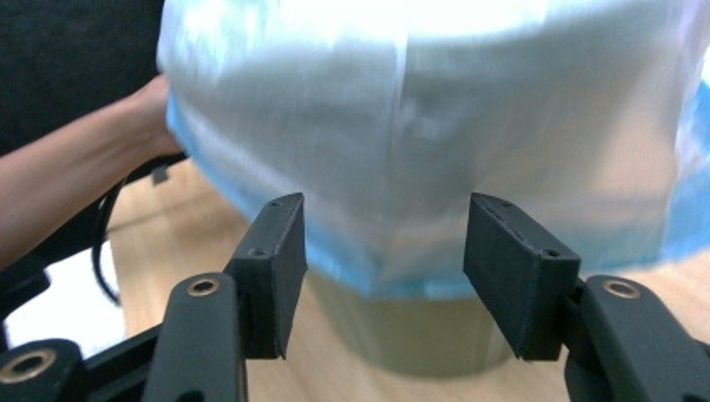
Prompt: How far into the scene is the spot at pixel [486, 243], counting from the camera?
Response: 3.6in

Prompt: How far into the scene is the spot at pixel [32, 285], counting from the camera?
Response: 13.1in

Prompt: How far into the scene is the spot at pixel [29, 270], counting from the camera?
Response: 13.3in

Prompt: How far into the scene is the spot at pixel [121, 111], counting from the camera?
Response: 11.7in

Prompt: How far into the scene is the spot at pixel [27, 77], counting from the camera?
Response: 33.9in

